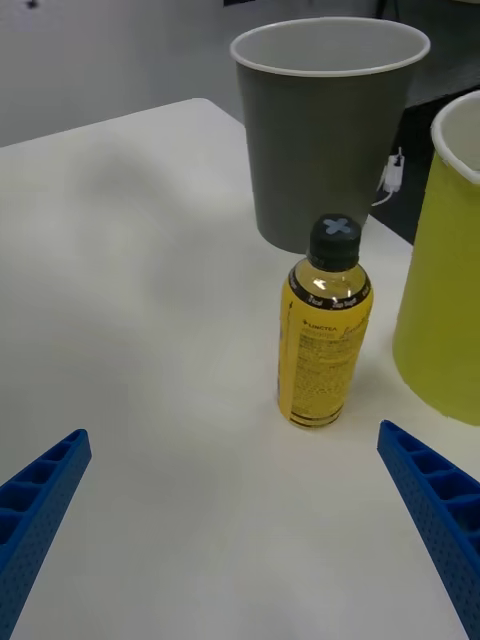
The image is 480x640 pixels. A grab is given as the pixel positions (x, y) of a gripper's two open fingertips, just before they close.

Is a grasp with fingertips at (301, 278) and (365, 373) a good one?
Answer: No

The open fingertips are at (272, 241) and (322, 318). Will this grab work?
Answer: No

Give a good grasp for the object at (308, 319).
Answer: [[281, 259], [376, 288]]

